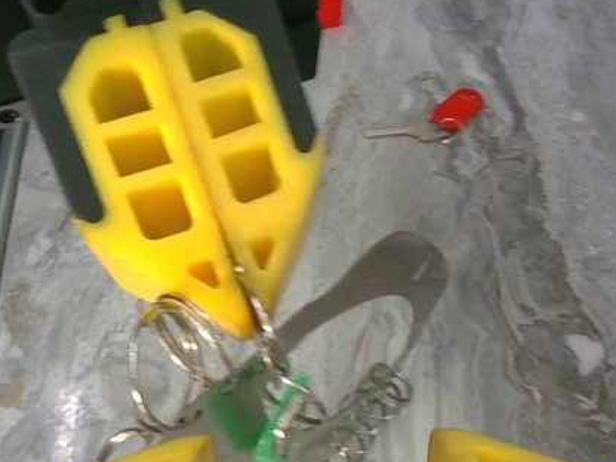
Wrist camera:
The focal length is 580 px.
less depth (the spot at pixel (172,393) vs the spot at pixel (607,197)) = spot at pixel (172,393)
the spot at pixel (58,290) distance from the spot at pixel (172,393) (inches) = 3.5
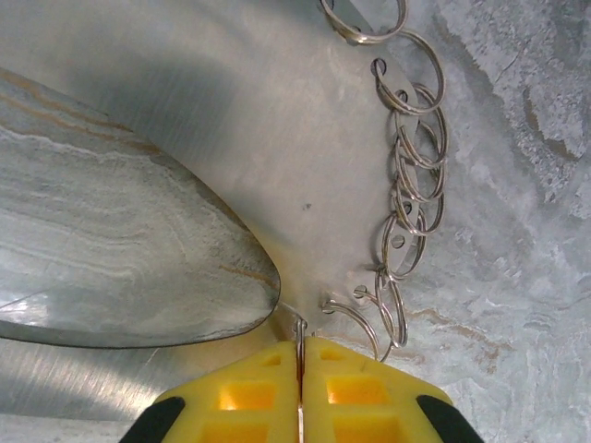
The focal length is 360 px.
less depth (the spot at pixel (417,318) vs the spot at pixel (88,398)) = spot at pixel (88,398)
the spot at pixel (417,318) distance from the spot at pixel (131,33) (inches) = 4.5
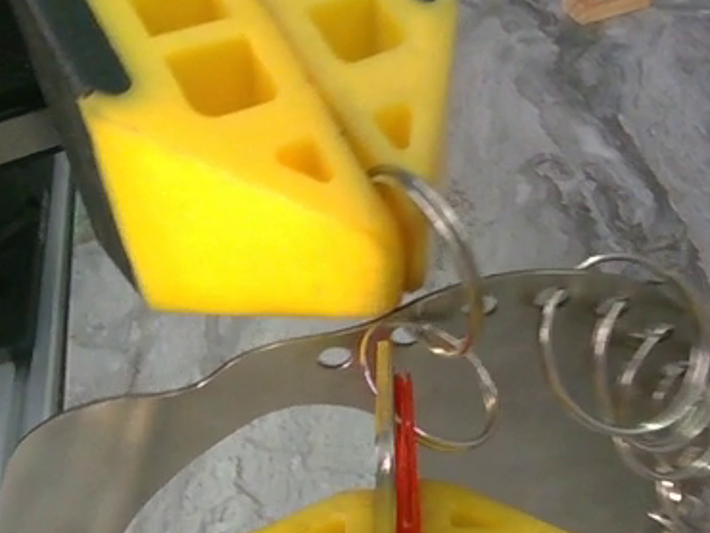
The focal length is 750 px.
less depth (the spot at pixel (386,261) vs the spot at pixel (125,309)) = spot at pixel (386,261)
the spot at pixel (206,323) distance from the spot at pixel (662,142) (inches) = 11.3
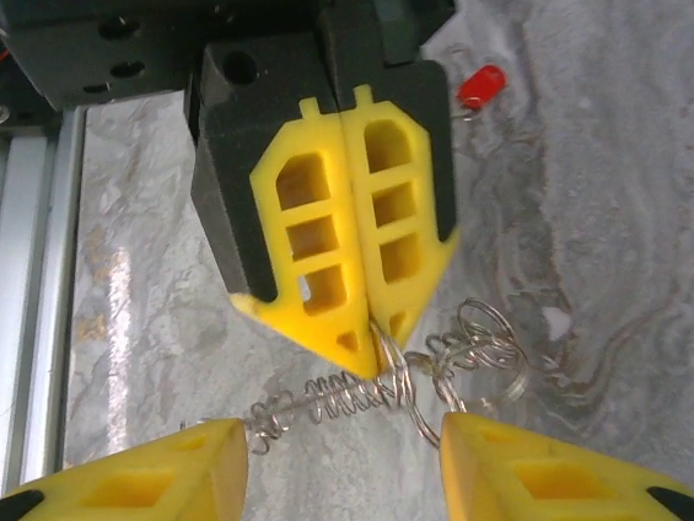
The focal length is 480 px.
less depth (the spot at pixel (565,173) vs the spot at pixel (296,318)) = spot at pixel (296,318)
the spot at pixel (343,7) distance from the spot at pixel (365,27) (inches) = 0.2
